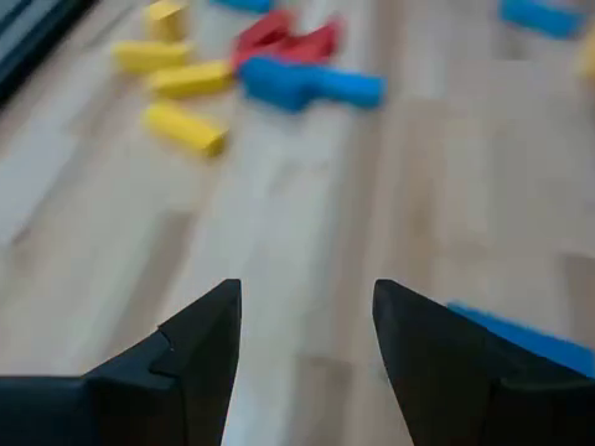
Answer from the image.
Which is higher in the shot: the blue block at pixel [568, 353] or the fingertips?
The fingertips

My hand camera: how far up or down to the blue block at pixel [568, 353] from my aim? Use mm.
down by 97

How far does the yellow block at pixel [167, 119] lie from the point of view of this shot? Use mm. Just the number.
348

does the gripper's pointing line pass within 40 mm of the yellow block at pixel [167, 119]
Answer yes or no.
No

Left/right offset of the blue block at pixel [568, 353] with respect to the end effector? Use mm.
right by 167

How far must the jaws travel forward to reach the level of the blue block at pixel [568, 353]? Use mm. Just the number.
102

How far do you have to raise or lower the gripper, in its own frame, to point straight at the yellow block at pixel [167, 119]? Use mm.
up by 24

